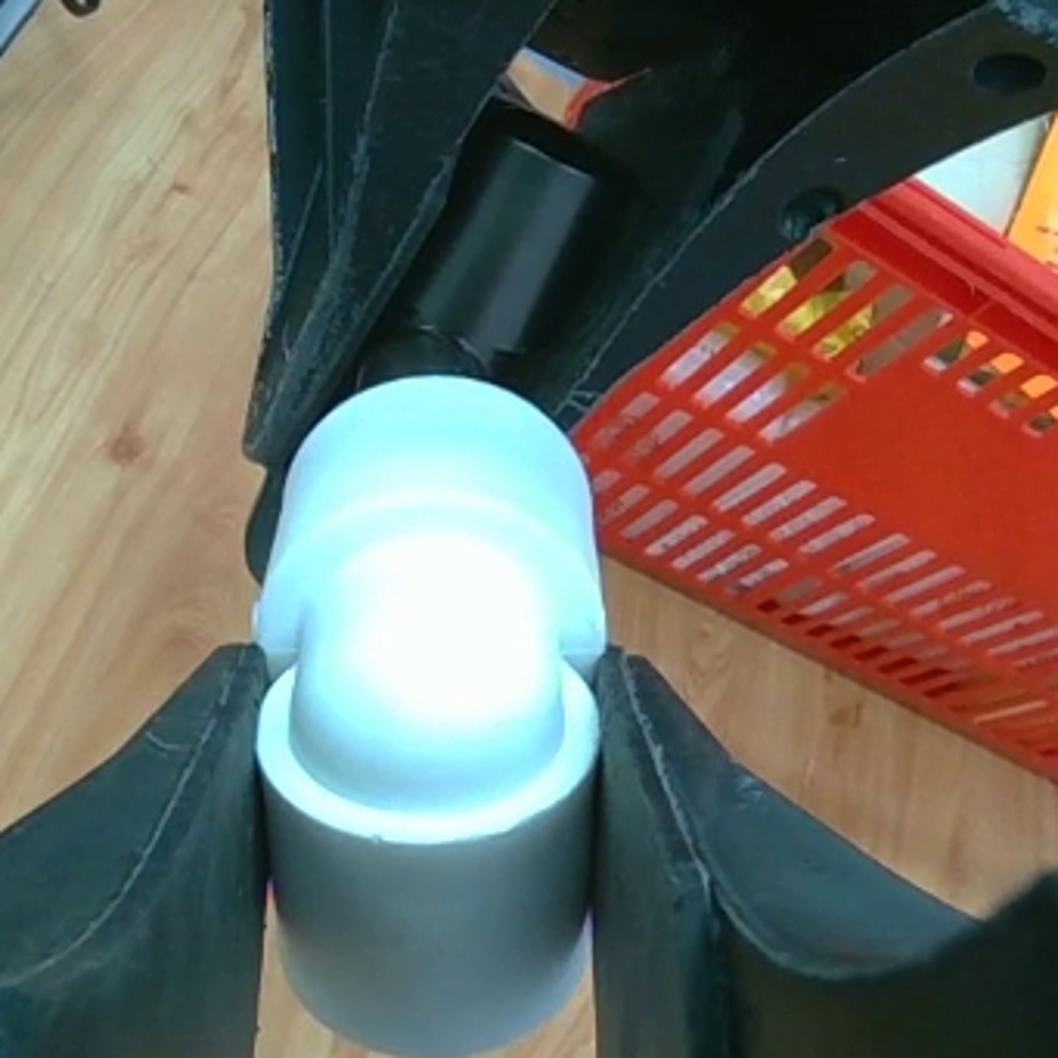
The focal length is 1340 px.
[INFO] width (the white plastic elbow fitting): 3 centimetres
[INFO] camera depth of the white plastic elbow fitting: 13 centimetres
